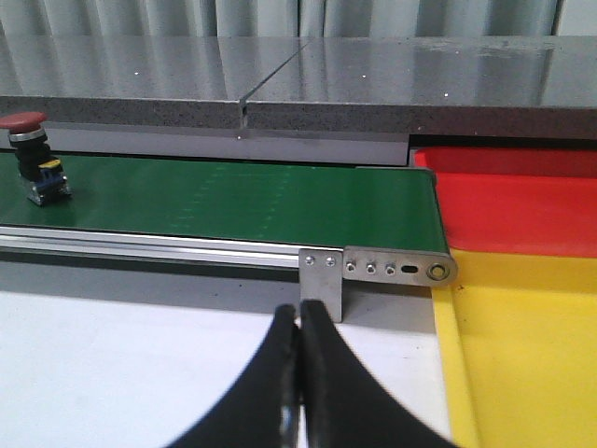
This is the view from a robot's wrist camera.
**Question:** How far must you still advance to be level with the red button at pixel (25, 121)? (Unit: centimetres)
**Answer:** 28.7 centimetres.

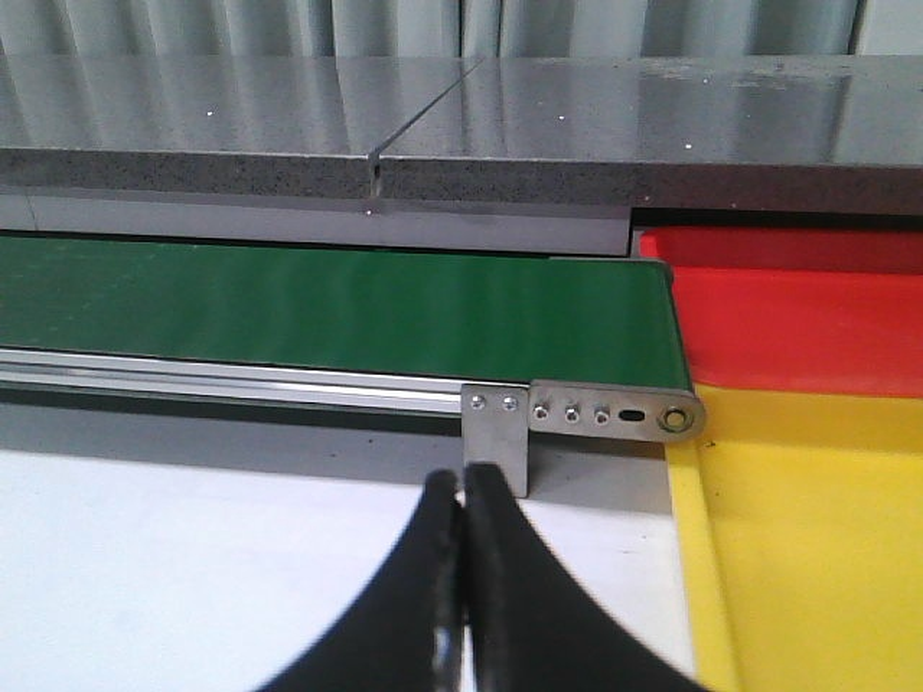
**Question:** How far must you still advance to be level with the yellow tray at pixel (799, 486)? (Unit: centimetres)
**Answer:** 22.0 centimetres.

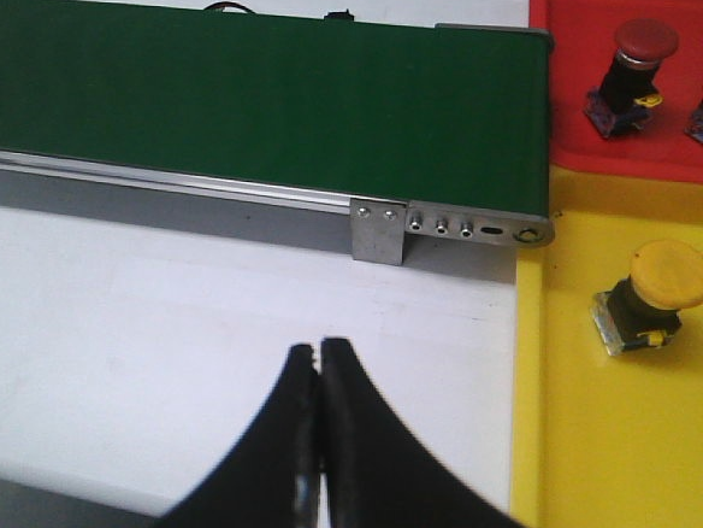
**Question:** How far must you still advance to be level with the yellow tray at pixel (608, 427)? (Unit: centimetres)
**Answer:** 17.1 centimetres.

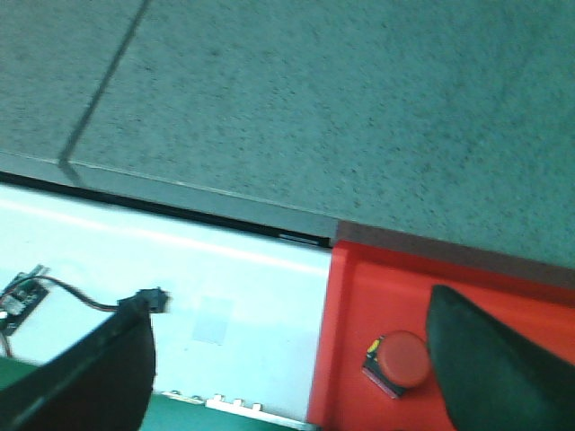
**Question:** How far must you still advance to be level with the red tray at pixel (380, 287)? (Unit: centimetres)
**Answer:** 26.5 centimetres.

